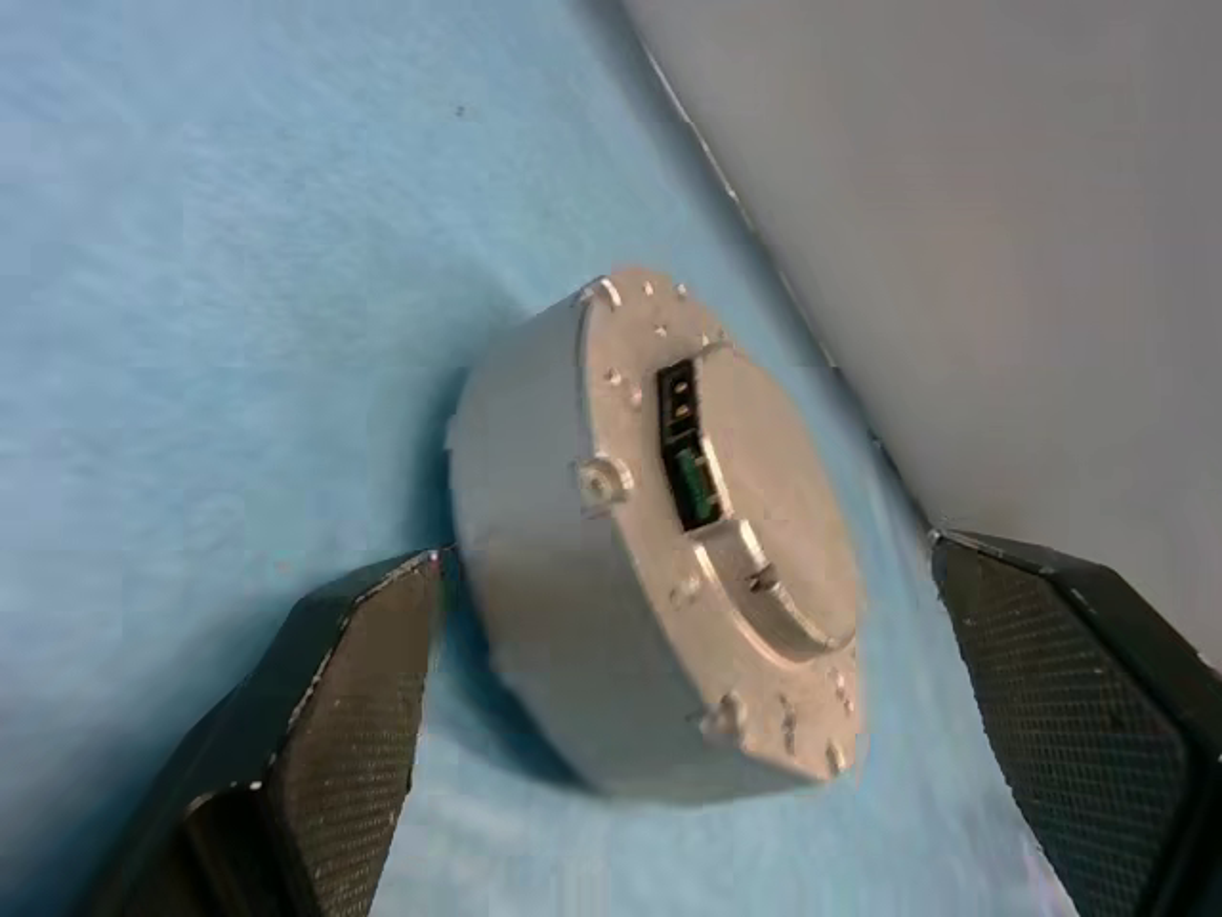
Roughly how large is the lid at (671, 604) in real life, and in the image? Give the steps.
True span ≈ 8.6 cm
Edges: (576, 293), (731, 797)
Apparent span = √((731 - 576)² + (797 - 293)²) = 527 px
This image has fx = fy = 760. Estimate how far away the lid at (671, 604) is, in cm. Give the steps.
Depth = focal length · true span / apparent span = 760 · 8.6 / 527 = 12.4 cm
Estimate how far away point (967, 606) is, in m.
0.097
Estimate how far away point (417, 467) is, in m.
0.131
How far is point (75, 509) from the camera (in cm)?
8.4
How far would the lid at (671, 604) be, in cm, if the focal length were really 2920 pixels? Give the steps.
Depth = focal length · true span / apparent span = 2920 · 8.6 / 527 = 47.7 cm
